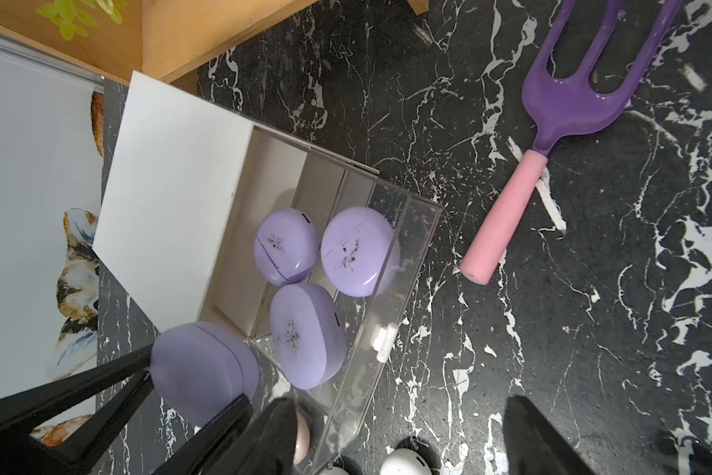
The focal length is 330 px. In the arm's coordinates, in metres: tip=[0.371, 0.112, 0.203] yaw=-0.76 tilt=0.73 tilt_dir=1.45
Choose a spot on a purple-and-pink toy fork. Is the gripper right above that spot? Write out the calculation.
Purple-and-pink toy fork: at (566, 109)
Spot straight below the gripper: (514, 317)
Error right in the picture ~ 0.044 m
Error up in the picture ~ 0.145 m
Picture right, in the arm's axes = (cos(yaw), sin(yaw)) = (cos(-0.76), sin(-0.76)) = (0.725, -0.689)
Picture up, in the arm's axes = (-sin(yaw), cos(yaw)) = (0.689, 0.725)
Move = error right * picture right + error up * picture up = 0.044 * (0.725, -0.689) + 0.145 * (0.689, 0.725) = (0.132, 0.075) m
Target = tip + move = (0.371, 0.112) + (0.132, 0.075) = (0.503, 0.187) m
Length of the move = sqrt(0.132**2 + 0.075**2) = 0.152 m
Lined up (within 0.02 m)? 0.152 >= 0.02, so no
